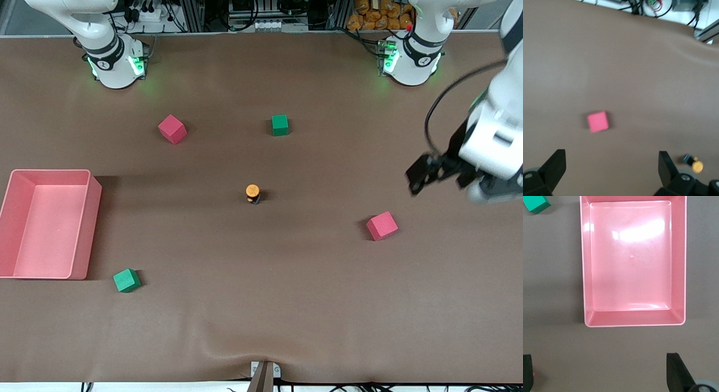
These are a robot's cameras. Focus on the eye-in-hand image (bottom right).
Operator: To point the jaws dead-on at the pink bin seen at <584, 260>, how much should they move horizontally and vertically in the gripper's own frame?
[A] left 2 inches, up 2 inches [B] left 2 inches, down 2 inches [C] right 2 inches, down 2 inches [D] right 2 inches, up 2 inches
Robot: A
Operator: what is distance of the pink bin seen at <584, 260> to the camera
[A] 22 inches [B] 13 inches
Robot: A
